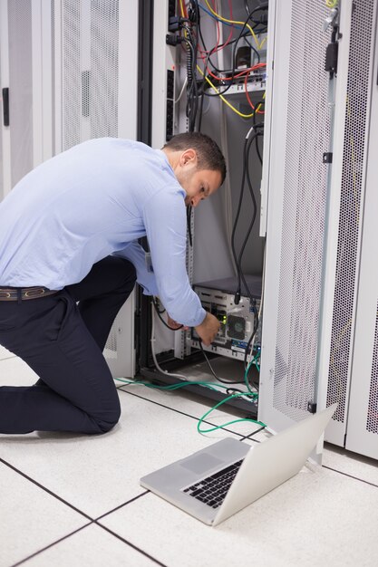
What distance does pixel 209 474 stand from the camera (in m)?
1.61

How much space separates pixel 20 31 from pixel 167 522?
2588 mm

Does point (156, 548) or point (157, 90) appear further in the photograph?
point (157, 90)

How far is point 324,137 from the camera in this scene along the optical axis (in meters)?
1.62

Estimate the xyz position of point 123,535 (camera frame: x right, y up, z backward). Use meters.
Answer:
(-0.16, -0.64, -1.33)

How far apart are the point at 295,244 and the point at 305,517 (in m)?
0.84

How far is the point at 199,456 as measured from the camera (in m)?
1.72

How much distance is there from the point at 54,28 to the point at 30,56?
36 cm

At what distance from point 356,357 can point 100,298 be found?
1.03 meters

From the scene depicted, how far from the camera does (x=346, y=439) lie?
180 cm

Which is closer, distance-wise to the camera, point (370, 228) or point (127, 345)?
point (370, 228)

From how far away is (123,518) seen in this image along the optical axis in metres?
1.40

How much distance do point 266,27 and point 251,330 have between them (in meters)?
1.28

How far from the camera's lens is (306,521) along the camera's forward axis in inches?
56.0

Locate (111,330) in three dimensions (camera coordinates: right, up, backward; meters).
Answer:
(-0.36, -0.21, -2.43)

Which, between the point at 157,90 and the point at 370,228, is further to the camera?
the point at 157,90

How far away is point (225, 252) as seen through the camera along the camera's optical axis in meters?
2.65

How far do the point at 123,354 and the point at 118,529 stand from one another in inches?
43.5

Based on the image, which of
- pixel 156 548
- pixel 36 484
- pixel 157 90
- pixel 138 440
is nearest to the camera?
pixel 156 548

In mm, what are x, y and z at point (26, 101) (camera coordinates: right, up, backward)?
(-867, 971, -2824)

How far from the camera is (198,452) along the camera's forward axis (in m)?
1.75

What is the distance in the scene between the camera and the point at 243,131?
262 centimetres

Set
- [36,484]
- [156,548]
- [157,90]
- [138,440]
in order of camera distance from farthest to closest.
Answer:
[157,90], [138,440], [36,484], [156,548]
